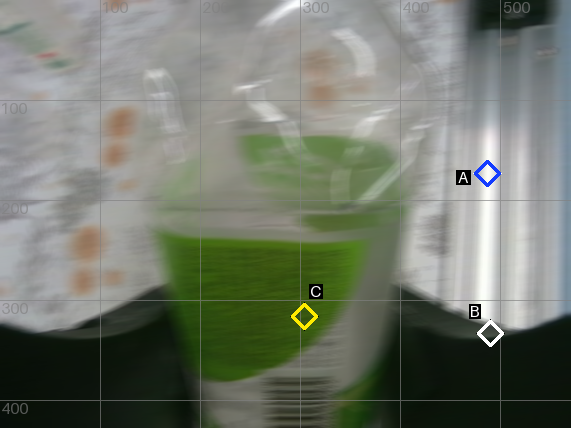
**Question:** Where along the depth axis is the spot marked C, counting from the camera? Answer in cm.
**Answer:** Around 6.8 cm.

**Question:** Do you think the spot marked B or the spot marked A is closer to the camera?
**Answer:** The spot marked B.

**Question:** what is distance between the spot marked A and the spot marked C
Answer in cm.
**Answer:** Around 33.2 cm.

